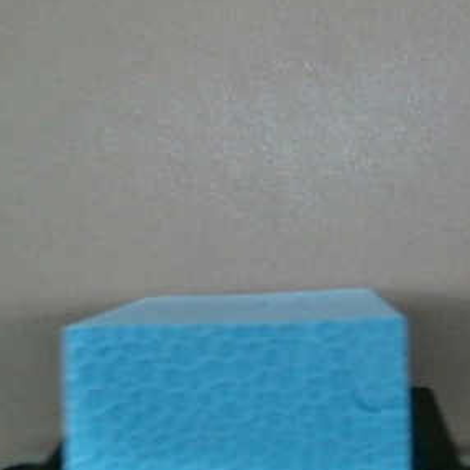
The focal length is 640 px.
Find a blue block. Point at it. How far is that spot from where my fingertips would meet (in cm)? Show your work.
Where the fingertips would meet: pixel (267, 413), depth ≈ 16.4 cm
Blue block: pixel (239, 429), depth ≈ 11.1 cm
Ahead = object depth - fingertip depth = 11.1 - 16.4 = -5.3 cm
Right of the fingertips ≈ -0.2 cm
Down from the fingertips ≈ -1.7 cm
Total distance = √(ahead² + right² + down²) = √((-5.3)² + (-0.2)² + (-1.7)²) = 5.6 cm
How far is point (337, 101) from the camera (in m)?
0.16
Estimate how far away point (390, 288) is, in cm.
15.3
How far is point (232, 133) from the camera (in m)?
0.15
